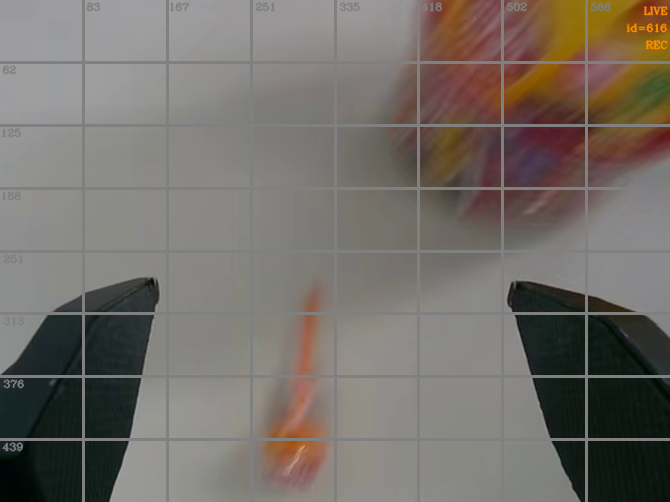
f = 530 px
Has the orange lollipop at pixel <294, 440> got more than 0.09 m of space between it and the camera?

yes

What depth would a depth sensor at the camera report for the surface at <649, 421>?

0.067 m

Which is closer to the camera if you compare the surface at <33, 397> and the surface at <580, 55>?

the surface at <33, 397>

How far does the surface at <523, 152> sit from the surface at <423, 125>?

0.057 m

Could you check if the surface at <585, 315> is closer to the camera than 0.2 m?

yes

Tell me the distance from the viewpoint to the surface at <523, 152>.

0.238 m

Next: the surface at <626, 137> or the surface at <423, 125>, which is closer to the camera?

the surface at <626, 137>

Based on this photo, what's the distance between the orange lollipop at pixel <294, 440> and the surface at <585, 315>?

0.145 m

